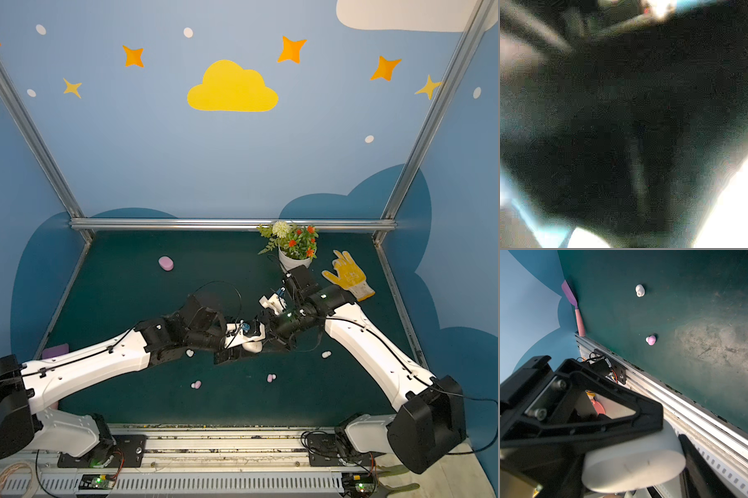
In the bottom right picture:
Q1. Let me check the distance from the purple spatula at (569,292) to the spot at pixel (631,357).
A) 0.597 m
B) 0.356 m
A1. B) 0.356 m

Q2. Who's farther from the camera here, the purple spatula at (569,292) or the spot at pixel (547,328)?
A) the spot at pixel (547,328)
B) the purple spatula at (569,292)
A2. A) the spot at pixel (547,328)

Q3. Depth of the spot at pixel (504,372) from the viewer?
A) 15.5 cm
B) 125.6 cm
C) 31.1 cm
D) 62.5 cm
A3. D) 62.5 cm

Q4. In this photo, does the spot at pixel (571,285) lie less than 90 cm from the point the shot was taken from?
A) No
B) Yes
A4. B) Yes

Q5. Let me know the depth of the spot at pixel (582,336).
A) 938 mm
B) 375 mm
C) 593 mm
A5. C) 593 mm

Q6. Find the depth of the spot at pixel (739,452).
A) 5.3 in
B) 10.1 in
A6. B) 10.1 in

